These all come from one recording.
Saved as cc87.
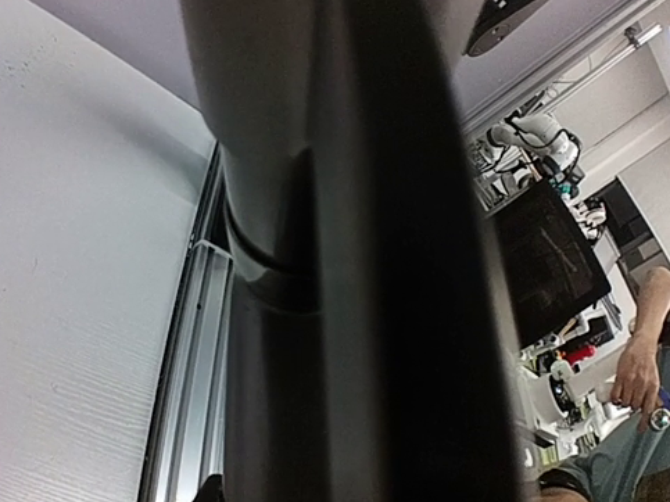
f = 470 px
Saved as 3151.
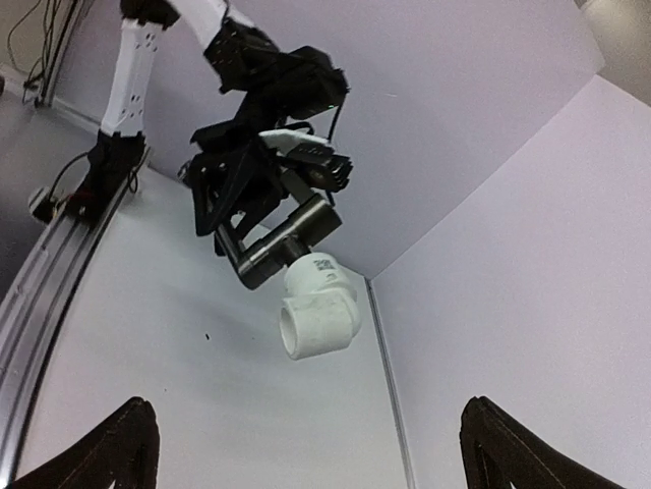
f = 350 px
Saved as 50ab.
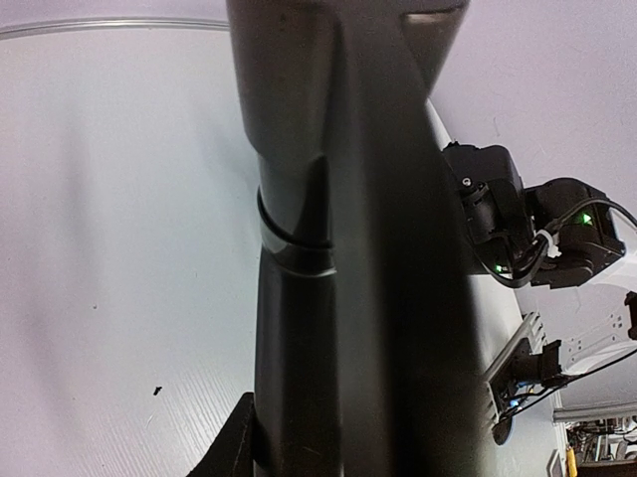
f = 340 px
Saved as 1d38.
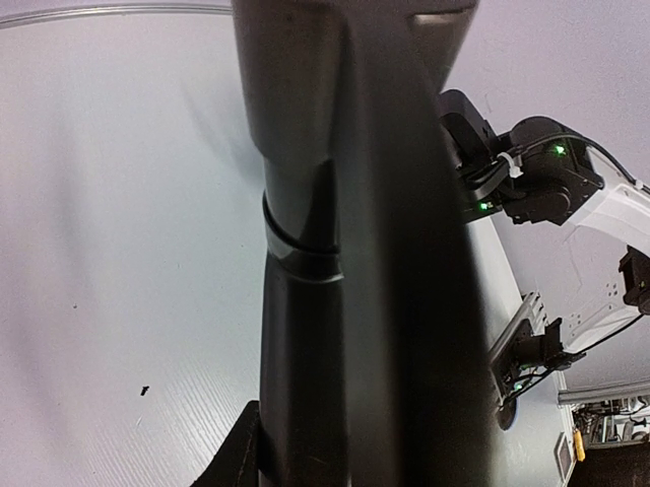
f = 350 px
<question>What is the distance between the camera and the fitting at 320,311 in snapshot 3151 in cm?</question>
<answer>18.7 centimeters.</answer>
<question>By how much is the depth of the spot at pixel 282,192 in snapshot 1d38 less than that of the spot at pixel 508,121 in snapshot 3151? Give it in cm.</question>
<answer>69.9 centimeters.</answer>
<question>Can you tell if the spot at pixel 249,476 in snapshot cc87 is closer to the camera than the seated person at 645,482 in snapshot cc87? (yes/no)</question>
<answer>Yes.</answer>
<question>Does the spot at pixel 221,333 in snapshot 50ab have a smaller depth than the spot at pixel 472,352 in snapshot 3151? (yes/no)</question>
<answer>Yes.</answer>
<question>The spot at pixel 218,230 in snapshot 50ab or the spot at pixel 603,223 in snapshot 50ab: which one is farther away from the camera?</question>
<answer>The spot at pixel 218,230 in snapshot 50ab.</answer>
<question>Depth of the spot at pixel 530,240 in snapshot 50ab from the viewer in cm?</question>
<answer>22.4 centimeters.</answer>
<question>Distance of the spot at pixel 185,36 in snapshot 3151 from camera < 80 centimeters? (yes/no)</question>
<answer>Yes.</answer>
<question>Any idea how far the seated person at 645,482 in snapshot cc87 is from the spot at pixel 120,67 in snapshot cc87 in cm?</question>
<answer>123.4 centimeters.</answer>
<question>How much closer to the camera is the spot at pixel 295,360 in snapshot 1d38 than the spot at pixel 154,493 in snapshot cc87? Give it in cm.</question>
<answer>26.0 centimeters.</answer>
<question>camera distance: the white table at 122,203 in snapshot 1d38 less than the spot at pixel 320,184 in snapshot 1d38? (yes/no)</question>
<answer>No.</answer>
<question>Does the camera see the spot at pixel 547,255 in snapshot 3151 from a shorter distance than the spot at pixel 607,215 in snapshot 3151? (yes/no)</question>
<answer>No.</answer>
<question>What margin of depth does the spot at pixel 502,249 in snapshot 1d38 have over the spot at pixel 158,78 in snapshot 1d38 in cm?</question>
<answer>33.9 centimeters.</answer>
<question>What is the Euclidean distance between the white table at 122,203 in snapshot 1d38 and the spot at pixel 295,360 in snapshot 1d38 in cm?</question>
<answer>30.1 centimeters.</answer>
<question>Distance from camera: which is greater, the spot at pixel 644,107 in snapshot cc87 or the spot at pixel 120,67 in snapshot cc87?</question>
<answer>The spot at pixel 644,107 in snapshot cc87.</answer>
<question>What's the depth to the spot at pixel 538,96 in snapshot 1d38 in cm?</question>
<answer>58.7 centimeters.</answer>
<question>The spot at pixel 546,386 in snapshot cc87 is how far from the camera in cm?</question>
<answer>91.6 centimeters.</answer>
